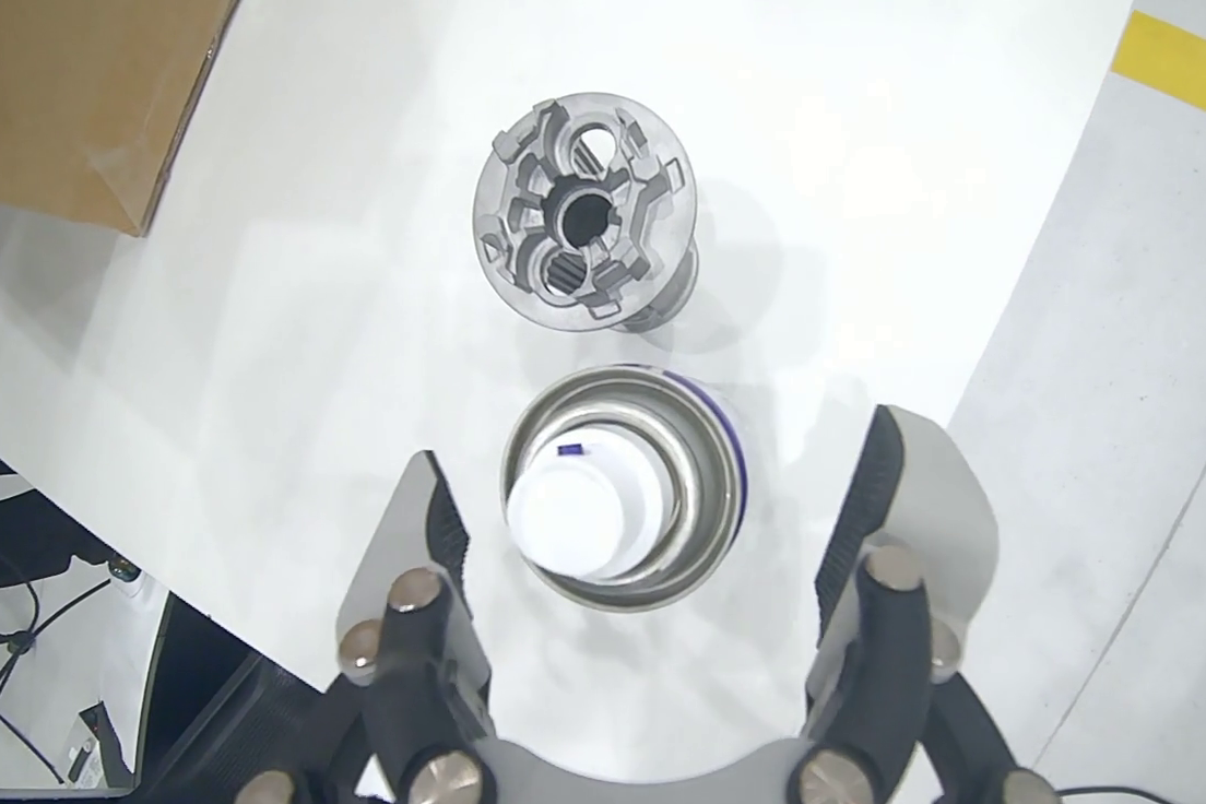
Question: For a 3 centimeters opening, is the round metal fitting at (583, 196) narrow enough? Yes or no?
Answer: No.

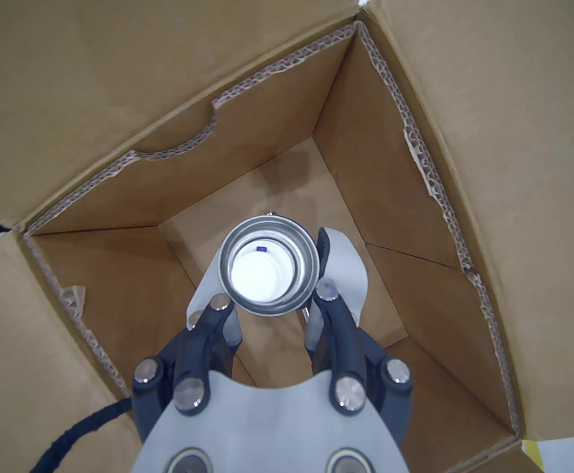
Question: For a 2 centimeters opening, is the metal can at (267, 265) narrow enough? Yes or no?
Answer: No.

